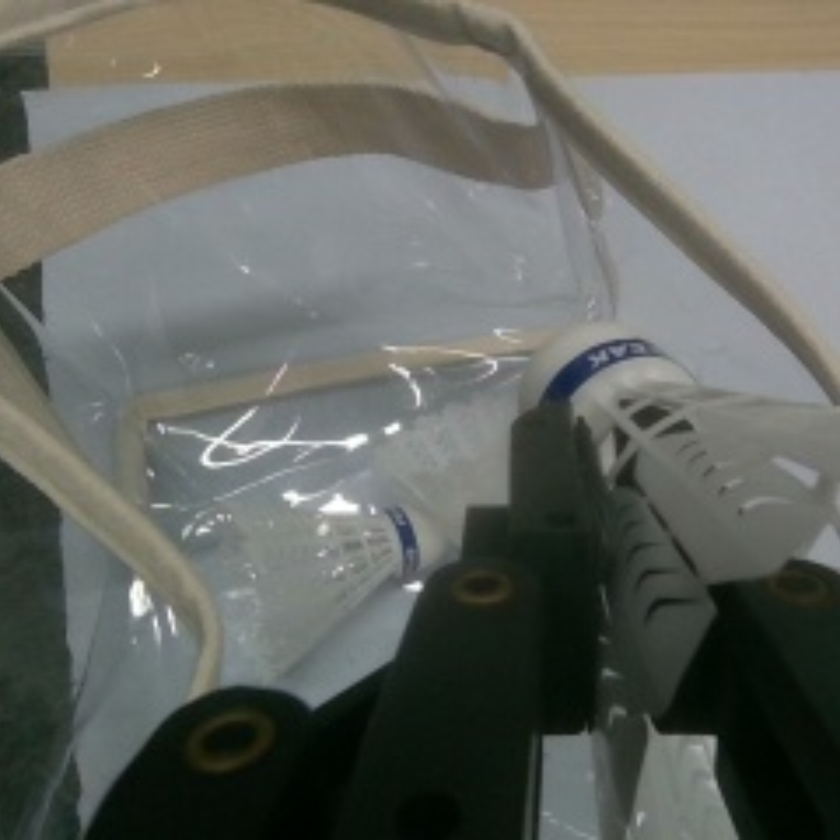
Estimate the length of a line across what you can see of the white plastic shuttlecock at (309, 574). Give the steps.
Physical size ≈ 4.7 cm
Endpoints: (259, 505), (341, 618)
Size in pixels = √((341 − 259)² + (618 − 505)²) = 140 px
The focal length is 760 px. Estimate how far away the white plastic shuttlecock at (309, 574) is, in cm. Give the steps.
Depth = focal length × physical size / size in pixels = 760 × 4.7 / 140 = 25.5 cm
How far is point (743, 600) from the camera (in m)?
0.073
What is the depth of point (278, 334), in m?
0.320
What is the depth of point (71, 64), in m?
0.343
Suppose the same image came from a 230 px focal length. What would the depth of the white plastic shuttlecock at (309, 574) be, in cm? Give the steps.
Depth = focal length × physical size / size in pixels = 230 × 4.7 / 140 = 7.7 cm
